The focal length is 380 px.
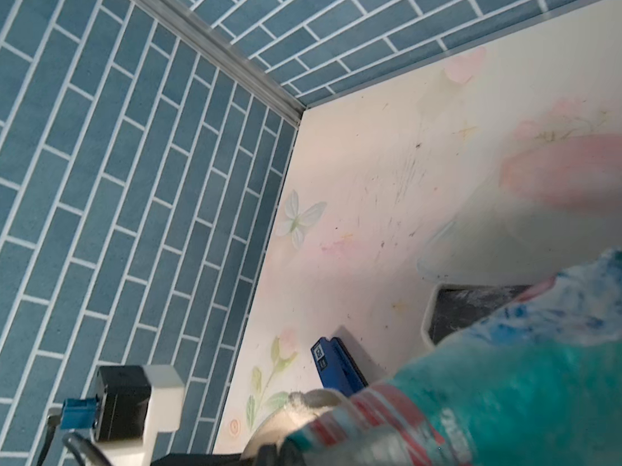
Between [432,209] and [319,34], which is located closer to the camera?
[432,209]

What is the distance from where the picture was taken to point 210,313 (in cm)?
67.0

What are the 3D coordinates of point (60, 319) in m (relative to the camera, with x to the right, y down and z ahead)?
(-0.355, 0.116, 0.498)

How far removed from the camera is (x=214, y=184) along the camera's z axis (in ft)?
2.232

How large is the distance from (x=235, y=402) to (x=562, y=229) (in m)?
0.501

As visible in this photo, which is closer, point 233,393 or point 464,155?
point 464,155

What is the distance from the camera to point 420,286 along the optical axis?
1.502ft

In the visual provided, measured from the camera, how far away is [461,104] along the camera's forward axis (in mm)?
510

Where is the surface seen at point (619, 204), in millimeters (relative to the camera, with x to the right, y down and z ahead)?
(268, -23, 361)

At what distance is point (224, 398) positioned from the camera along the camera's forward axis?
2.254ft

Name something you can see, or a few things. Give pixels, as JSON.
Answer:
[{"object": "teal candy packet", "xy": [513, 396]}]

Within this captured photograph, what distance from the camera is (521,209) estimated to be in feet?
1.361

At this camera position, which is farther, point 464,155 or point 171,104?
point 171,104

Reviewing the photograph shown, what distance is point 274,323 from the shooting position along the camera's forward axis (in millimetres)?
605

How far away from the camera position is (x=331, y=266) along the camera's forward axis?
0.564 metres

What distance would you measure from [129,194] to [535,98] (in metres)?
0.549

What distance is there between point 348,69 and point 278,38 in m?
0.129

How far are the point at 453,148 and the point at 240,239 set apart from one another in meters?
0.399
